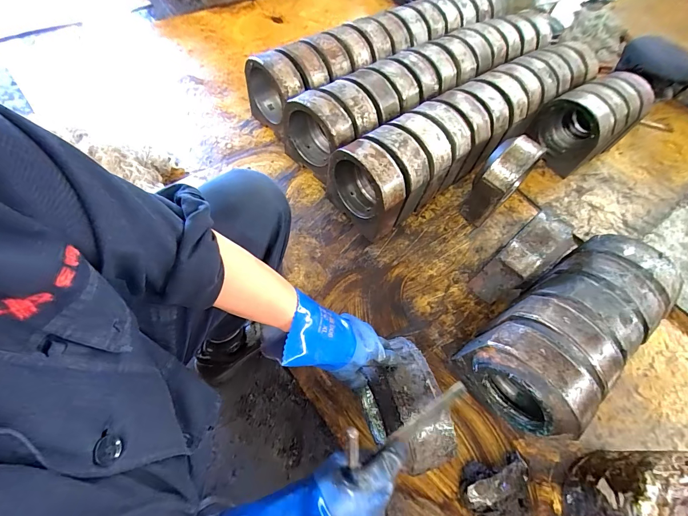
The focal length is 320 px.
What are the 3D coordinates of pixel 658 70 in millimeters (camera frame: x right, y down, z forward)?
(1176, -703, 1206)

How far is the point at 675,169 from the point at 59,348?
1743mm

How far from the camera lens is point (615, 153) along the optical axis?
1.191m

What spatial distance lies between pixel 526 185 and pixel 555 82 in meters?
0.337

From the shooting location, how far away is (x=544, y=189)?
1.067 meters

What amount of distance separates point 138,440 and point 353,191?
77.7cm

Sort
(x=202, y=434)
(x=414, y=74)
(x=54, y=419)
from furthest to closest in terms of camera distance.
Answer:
(x=414, y=74) → (x=202, y=434) → (x=54, y=419)

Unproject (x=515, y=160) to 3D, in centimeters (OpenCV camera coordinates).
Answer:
(44.1, -25.3, 83.0)

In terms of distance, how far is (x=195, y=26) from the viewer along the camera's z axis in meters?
1.235

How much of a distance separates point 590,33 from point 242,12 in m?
1.576

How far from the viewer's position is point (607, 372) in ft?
1.977

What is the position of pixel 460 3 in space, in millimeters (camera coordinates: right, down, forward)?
(401, -874, 1106)

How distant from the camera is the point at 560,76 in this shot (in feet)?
3.458

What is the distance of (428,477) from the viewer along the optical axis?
67.1 cm

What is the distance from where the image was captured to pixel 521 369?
0.587m

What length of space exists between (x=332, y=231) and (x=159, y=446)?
0.712 m

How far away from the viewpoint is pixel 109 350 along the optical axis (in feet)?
0.835

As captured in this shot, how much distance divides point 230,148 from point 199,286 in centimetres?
82.1

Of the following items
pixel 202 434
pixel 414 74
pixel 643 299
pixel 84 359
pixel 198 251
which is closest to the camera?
pixel 84 359

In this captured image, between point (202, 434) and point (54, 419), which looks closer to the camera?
point (54, 419)

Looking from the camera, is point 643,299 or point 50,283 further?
point 643,299

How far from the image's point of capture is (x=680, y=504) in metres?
0.472

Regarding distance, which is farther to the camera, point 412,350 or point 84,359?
point 412,350
